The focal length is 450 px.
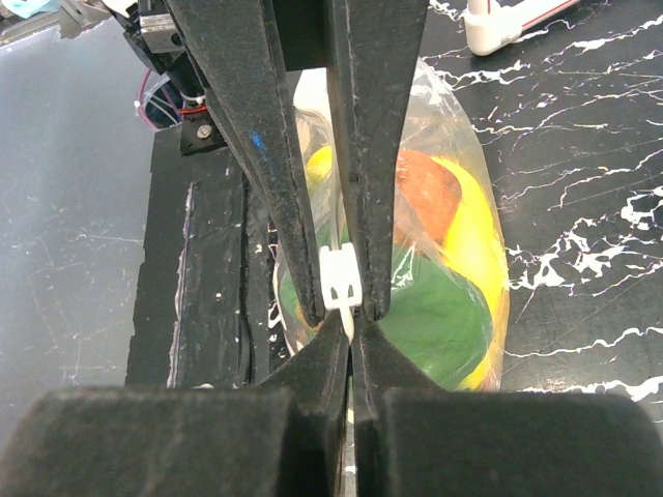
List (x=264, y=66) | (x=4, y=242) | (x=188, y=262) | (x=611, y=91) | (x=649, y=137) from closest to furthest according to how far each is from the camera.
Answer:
(x=264, y=66) → (x=649, y=137) → (x=611, y=91) → (x=188, y=262) → (x=4, y=242)

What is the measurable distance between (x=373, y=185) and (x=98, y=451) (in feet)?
0.242

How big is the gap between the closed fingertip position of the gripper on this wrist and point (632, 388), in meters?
0.256

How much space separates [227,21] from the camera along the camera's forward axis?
3.13 inches

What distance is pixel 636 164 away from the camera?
35.7 cm

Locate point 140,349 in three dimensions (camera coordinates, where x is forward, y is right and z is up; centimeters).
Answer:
(44.3, -18.5, -9.8)

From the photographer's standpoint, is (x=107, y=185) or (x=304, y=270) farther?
(x=107, y=185)

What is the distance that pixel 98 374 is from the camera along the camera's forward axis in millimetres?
448

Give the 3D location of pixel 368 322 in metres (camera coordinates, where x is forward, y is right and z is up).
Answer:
(0.119, 0.010, -0.020)

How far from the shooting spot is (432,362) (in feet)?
0.567

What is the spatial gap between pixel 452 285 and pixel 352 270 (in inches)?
3.38

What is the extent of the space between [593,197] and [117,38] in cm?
72.0

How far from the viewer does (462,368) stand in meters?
0.181

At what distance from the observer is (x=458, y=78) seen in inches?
18.06

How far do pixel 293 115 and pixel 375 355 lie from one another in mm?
53

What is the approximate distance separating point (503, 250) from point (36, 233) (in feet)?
1.812

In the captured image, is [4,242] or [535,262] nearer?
[535,262]

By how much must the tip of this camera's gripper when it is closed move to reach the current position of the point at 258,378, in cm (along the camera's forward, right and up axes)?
(24.7, -7.0, -9.3)

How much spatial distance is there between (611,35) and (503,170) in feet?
0.593

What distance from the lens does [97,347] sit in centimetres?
46.3

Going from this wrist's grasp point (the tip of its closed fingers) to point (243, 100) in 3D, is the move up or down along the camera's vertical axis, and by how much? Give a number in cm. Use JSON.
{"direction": "up", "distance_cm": 4.8}

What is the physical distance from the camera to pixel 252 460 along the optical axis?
1.22 inches

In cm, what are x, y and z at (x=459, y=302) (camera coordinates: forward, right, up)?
(17.9, 5.2, -2.2)

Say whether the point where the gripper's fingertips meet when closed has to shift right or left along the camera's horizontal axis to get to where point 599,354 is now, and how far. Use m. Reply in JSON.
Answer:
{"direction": "right", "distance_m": 0.184}

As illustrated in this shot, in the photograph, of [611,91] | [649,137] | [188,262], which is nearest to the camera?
[649,137]

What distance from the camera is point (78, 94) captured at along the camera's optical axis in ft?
2.253

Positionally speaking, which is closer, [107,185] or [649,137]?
[649,137]
